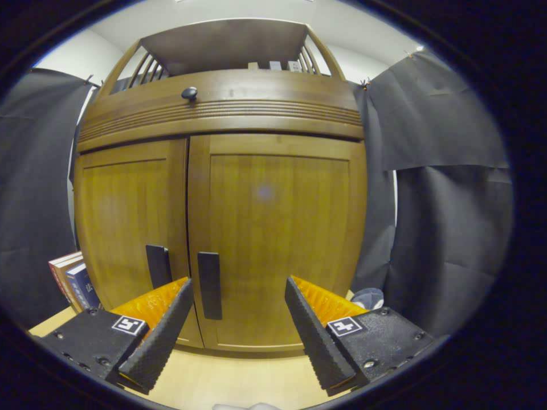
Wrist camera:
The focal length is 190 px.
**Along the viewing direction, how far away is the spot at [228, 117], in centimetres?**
23.7 cm

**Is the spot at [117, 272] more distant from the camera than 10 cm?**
Yep

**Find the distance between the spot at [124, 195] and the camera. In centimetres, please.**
22.6 cm

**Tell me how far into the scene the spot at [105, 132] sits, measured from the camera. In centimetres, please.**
20.4 cm

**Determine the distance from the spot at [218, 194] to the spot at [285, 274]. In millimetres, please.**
176 mm

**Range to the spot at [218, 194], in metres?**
0.248 m

